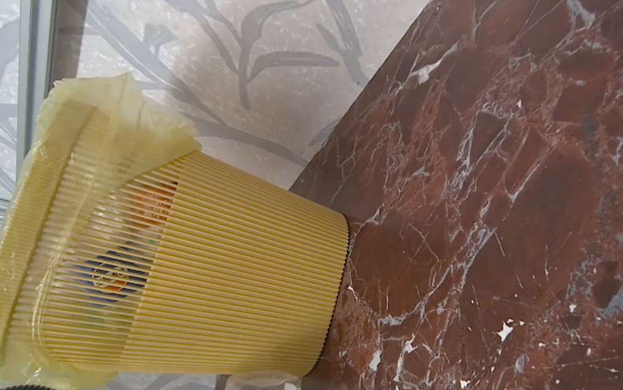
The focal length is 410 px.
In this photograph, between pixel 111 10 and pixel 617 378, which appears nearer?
pixel 617 378

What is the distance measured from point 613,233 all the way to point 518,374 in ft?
0.33

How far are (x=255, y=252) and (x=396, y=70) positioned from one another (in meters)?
0.28

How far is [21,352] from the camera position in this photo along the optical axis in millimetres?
373

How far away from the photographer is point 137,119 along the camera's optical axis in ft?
1.42

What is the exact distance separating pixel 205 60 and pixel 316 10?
180 mm

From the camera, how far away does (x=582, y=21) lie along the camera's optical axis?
27.1 centimetres

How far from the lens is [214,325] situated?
1.410ft

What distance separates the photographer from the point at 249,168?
0.80m

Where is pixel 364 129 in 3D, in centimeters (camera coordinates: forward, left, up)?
(56.2, -7.5, 8.3)

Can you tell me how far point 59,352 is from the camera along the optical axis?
384 mm

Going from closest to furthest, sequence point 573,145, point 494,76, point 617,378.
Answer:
1. point 617,378
2. point 573,145
3. point 494,76

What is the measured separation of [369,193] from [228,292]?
0.610ft

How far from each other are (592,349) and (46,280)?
0.40 metres

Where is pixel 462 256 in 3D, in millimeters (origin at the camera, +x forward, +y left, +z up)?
(316, -122, -47)

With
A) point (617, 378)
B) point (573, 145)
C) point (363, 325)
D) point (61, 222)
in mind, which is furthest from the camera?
point (363, 325)

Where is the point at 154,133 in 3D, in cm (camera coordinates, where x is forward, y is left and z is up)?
(42.9, 14.2, 5.3)

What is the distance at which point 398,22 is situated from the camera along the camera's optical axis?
0.55 m

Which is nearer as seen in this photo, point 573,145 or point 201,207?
point 573,145

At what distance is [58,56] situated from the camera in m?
0.65

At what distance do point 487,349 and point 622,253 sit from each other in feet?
0.36

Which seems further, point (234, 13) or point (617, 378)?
point (234, 13)

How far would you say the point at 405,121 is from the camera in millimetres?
466
